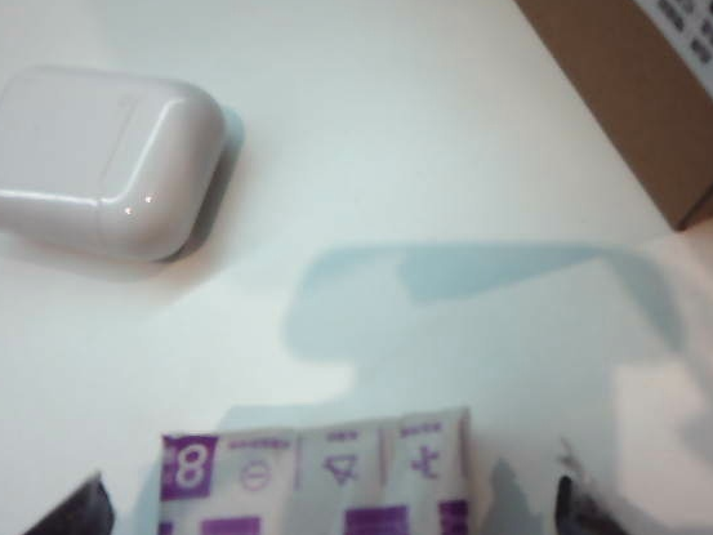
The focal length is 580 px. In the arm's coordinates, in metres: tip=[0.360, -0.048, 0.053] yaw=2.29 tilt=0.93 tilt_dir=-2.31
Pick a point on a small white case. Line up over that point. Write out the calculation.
Small white case: pixel (92, 161)
Spot straight below the gripper: (328, 500)
Gap right in the picture ≈ -0.054 m
Gap up in the picture ≈ 0.066 m
Picture right, in the arm's axes = (cos(yaw), sin(yaw)) = (cos(2.29), sin(2.29)) = (-0.659, 0.752)
Picture up, in the arm's axes = (-sin(yaw), cos(yaw)) = (-0.752, -0.659)
Move = gap right × picture right + gap up × picture up = -0.054 × (-0.659, 0.752) + 0.066 × (-0.752, -0.659) = (-0.014, -0.084) m
Goal = tip + move = (0.360, -0.048) + (-0.014, -0.084) = (0.346, -0.132) m
Distance to move = √((-0.014)² + (-0.084)²) = 0.085 m
Lined up before moving (within 0.02 m)? 0.085 ≥ 0.02, so no
